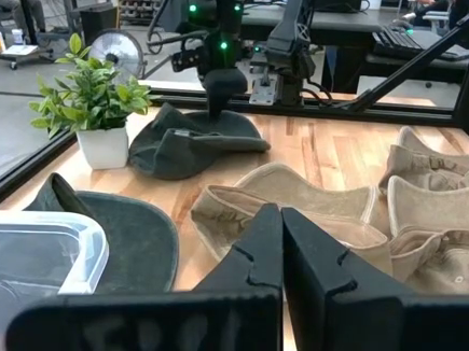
1. left or right of the gripper, the hat at 139,271?
left
2. In its own camera frame, must the tool tip rise or drop to point straight at the hat at 139,271?
down
3. For this image, determine the depth of the hat at 139,271. [meters]
0.320 metres
